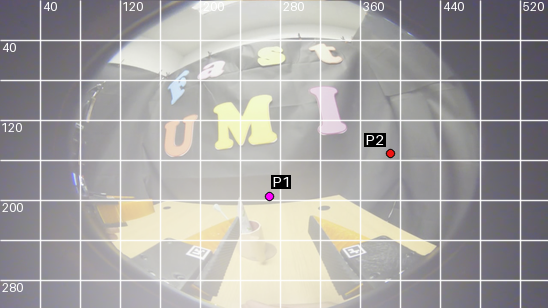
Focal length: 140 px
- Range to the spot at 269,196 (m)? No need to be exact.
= 0.69
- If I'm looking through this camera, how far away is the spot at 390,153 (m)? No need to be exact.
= 0.57
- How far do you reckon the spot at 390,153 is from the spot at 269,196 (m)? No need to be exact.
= 0.74
